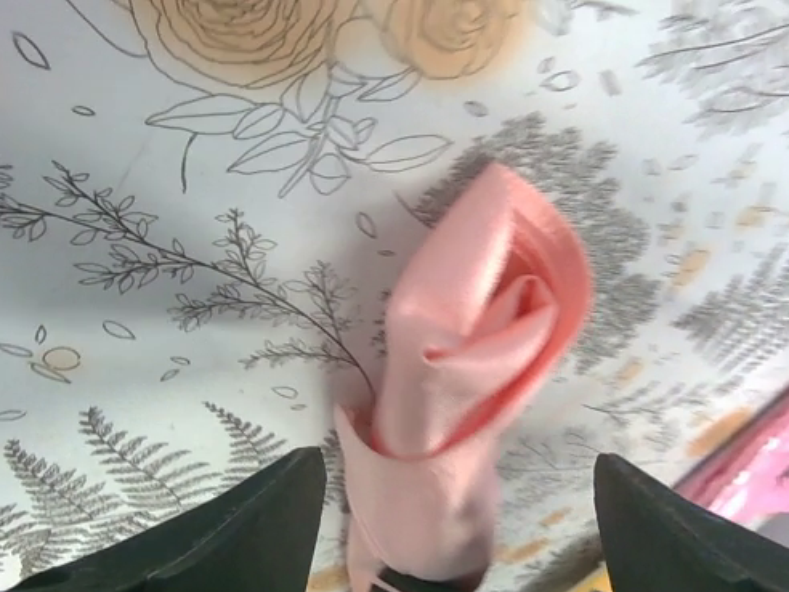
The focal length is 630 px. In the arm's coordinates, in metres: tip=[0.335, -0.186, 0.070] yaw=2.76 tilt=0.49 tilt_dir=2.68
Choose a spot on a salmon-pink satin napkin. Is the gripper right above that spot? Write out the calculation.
Salmon-pink satin napkin: pixel (486, 308)
Spot straight below the gripper: (430, 421)
Error right in the picture ≈ 0.022 m
Error up in the picture ≈ 0.018 m
Picture right, in the arm's axes = (cos(yaw), sin(yaw)) = (cos(2.76), sin(2.76)) = (-0.928, 0.372)
Picture up, in the arm's axes = (-sin(yaw), cos(yaw)) = (-0.372, -0.928)
Move = error right · picture right + error up · picture up = 0.022 · (-0.928, 0.372) + 0.018 · (-0.372, -0.928) = (-0.027, -0.009) m
New position = tip + move = (0.335, -0.186) + (-0.027, -0.009) = (0.308, -0.195) m
Distance to move = √((-0.027)² + (-0.009)²) = 0.028 m
Lined up (within 0.02 m)? 0.028 ≥ 0.02, so no
